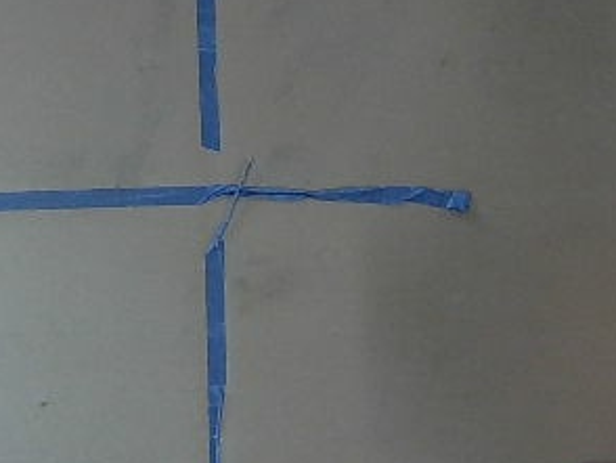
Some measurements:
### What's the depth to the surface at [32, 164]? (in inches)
About 19.8 inches

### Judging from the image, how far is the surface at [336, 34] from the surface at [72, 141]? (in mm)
About 151 millimeters

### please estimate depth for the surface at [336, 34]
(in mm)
About 511 millimeters

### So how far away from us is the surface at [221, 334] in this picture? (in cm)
About 52.2 centimeters

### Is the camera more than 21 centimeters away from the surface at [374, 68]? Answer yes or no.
Yes

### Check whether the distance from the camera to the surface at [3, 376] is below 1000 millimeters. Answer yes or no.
Yes

